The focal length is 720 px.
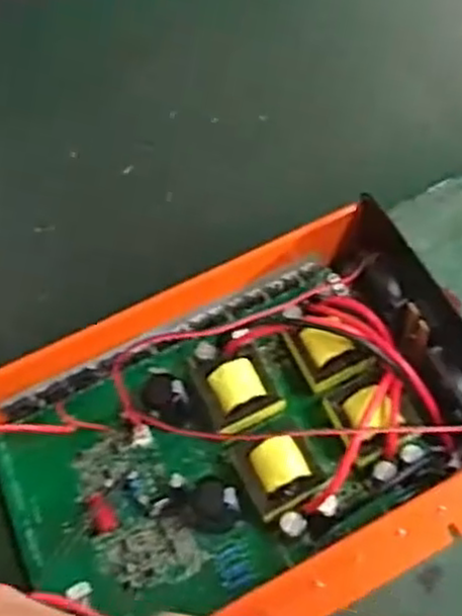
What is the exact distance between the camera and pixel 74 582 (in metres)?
0.446

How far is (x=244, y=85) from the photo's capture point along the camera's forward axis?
4.003ft

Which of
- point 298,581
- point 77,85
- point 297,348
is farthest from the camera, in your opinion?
point 77,85

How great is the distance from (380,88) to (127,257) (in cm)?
53.4

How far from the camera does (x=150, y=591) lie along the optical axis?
17.33 inches

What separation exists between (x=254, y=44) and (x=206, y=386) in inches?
34.91

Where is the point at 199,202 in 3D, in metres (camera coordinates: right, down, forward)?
(-0.051, -0.183, 1.242)

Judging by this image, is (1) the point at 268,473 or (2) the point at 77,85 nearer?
(1) the point at 268,473

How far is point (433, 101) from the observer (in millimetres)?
1247

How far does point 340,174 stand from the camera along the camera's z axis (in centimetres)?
129.5

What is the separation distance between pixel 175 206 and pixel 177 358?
0.742m

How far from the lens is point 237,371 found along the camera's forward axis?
46.6 cm

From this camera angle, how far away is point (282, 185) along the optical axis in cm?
128.0

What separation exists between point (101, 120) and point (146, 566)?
0.832 m

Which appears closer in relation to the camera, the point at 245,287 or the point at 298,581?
the point at 298,581

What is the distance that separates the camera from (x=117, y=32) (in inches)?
43.34

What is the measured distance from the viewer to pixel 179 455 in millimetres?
478

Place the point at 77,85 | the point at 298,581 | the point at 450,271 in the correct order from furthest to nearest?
the point at 77,85 → the point at 450,271 → the point at 298,581

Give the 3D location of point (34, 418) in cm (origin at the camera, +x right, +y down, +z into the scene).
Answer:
(-12.8, 7.1, 49.8)

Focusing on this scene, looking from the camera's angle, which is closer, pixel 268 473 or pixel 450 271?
pixel 268 473

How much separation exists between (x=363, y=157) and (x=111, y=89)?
1.508ft

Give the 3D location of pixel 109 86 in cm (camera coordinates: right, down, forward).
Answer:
(-18.5, -34.6, 112.4)

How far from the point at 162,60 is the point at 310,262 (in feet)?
2.494
